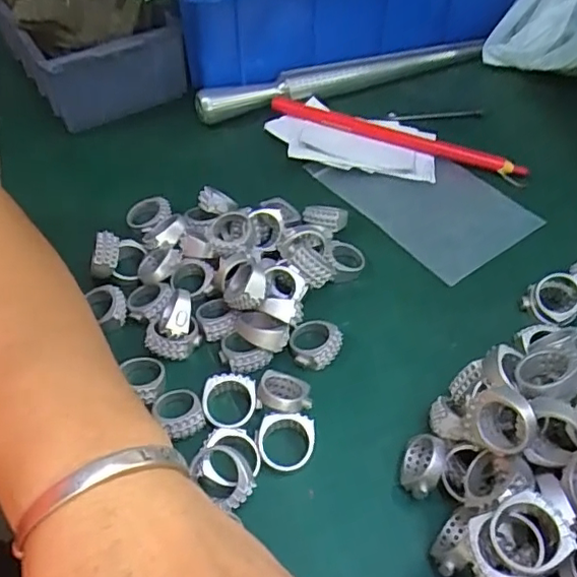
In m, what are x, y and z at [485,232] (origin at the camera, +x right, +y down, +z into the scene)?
(0.109, -0.031, 0.324)

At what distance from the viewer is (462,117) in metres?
0.388

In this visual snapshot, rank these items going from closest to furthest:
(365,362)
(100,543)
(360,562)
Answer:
(100,543) < (360,562) < (365,362)

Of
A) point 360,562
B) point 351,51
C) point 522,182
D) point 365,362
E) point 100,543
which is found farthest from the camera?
point 351,51

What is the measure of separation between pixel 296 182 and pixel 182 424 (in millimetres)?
172

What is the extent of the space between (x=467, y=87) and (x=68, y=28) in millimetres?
279

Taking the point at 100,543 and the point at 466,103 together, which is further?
the point at 466,103

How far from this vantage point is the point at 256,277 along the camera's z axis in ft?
0.875

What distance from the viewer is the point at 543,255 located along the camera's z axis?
12.32 inches

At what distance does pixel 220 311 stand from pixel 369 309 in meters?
0.074

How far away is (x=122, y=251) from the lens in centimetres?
31.3

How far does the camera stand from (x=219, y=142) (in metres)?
0.386

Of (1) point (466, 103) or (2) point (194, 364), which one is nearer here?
(2) point (194, 364)

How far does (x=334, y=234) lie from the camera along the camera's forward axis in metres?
0.313

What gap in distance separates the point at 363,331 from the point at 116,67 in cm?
23.7

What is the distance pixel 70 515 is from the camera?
16.3cm

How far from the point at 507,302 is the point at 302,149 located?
149 millimetres

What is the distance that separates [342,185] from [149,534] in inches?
9.28

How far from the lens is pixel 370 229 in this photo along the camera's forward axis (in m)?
0.322

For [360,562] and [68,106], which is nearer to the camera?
[360,562]

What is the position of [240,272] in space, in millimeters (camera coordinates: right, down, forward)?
(-23, -8, 280)

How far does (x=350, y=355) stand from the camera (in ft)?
0.907

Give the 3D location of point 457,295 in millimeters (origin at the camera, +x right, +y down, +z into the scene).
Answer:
(86, 3, 297)
